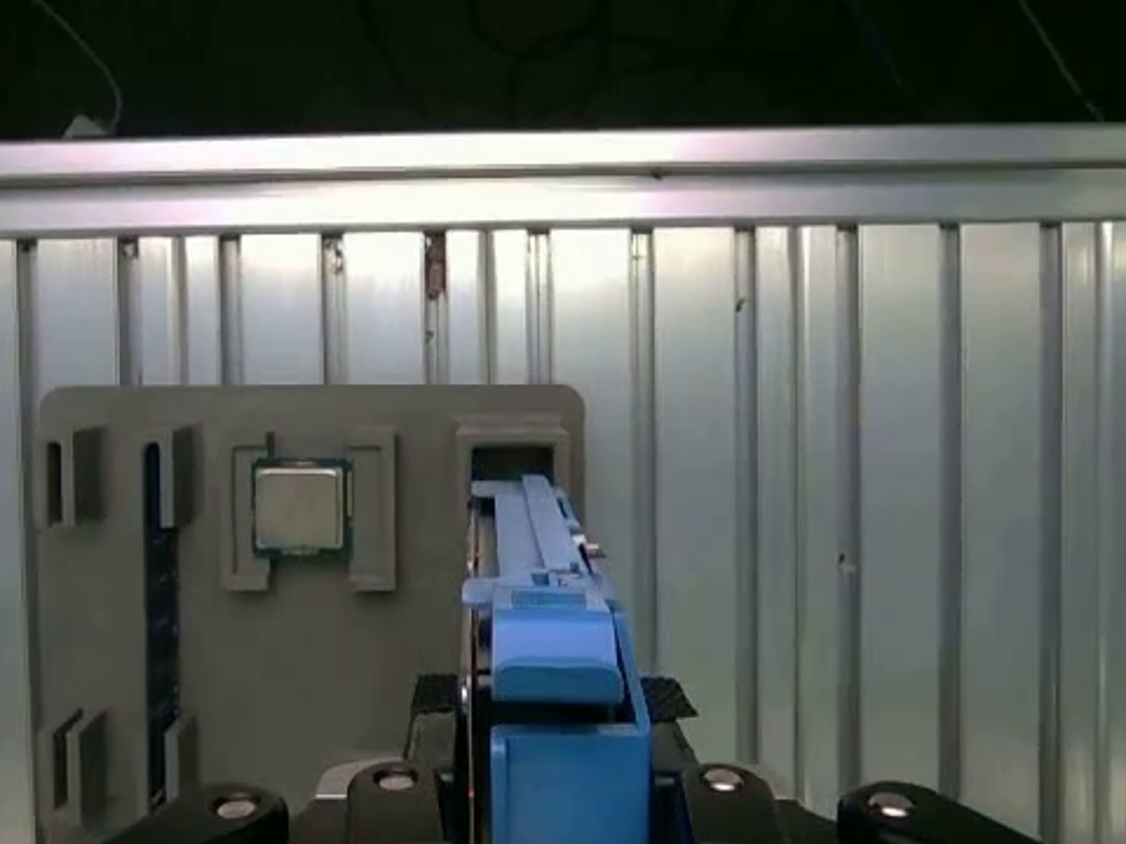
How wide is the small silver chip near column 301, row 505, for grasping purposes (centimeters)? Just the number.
3.4
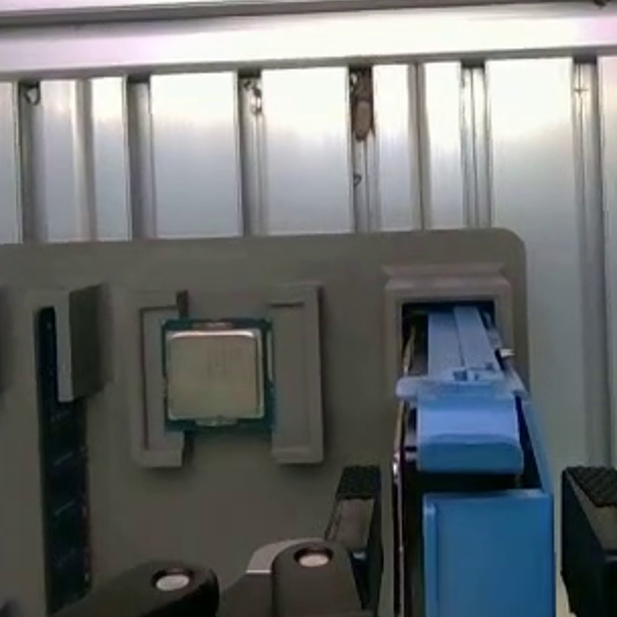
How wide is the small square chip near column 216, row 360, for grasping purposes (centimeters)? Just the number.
3.4
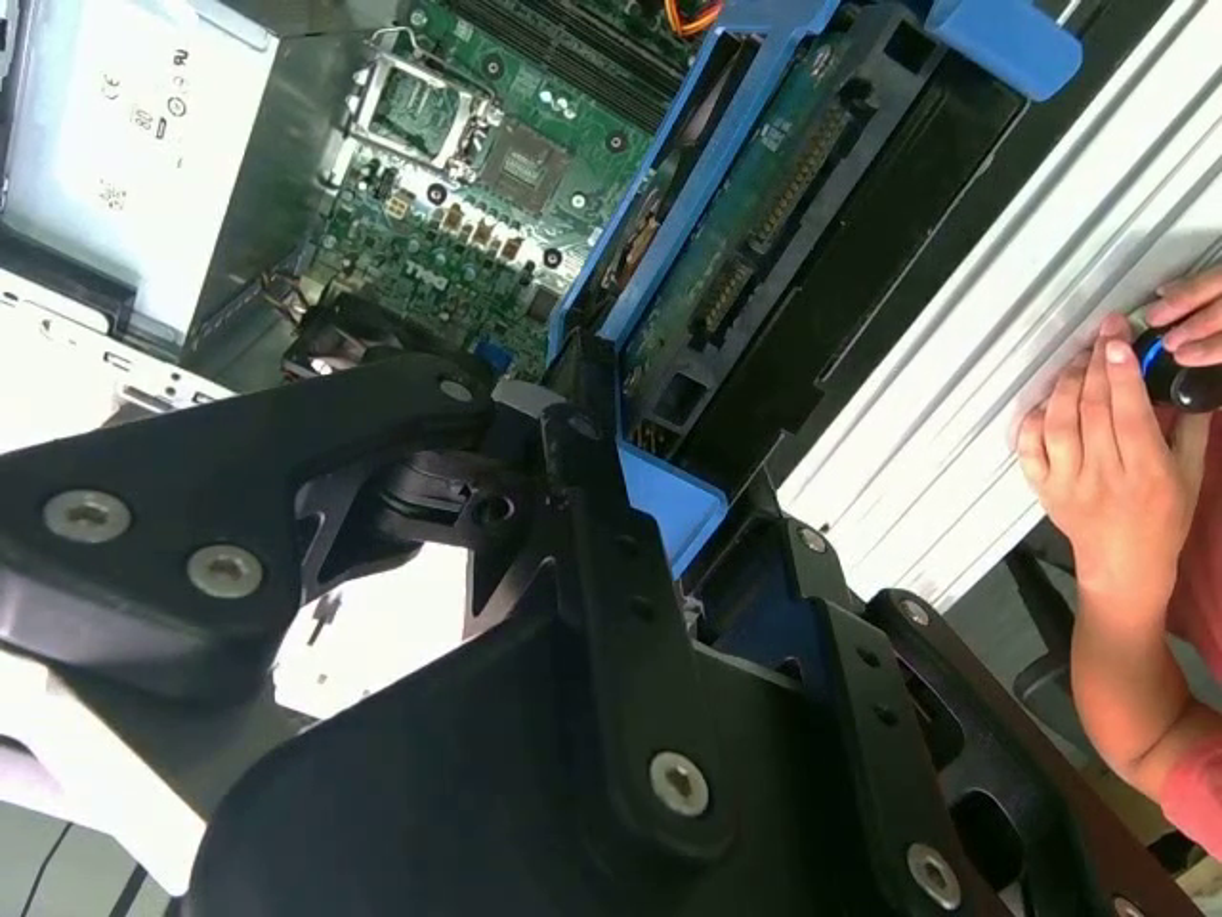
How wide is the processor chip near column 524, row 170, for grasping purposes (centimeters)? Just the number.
4.1
